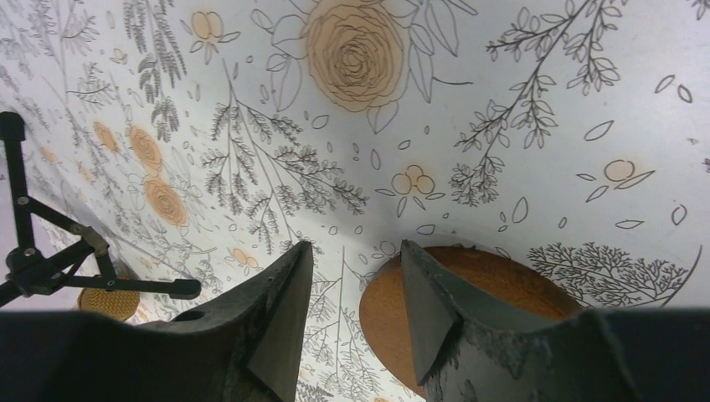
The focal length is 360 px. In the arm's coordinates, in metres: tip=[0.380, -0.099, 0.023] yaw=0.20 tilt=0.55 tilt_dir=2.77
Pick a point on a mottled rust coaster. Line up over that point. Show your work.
Mottled rust coaster: at (499, 275)
Going straight down, the gripper lands at: (377, 223)
Gap right in the image ≈ 0.055 m
Gap up in the image ≈ -0.002 m
Image right, in the arm's axes = (cos(yaw), sin(yaw)) = (cos(0.20), sin(0.20)) = (0.980, 0.199)
Image up, in the arm's axes = (-sin(yaw), cos(yaw)) = (-0.199, 0.980)
Move = gap right · image right + gap up · image up = 0.055 · (0.980, 0.199) + (-0.002) · (-0.199, 0.980) = (0.054, 0.009) m
Goal = tip + move = (0.380, -0.099) + (0.054, 0.009) = (0.434, -0.090) m
Distance to move = √(0.054² + 0.009²) = 0.055 m
Lined up to begin with (within 0.02 m)? 0.055 ≥ 0.02, so no
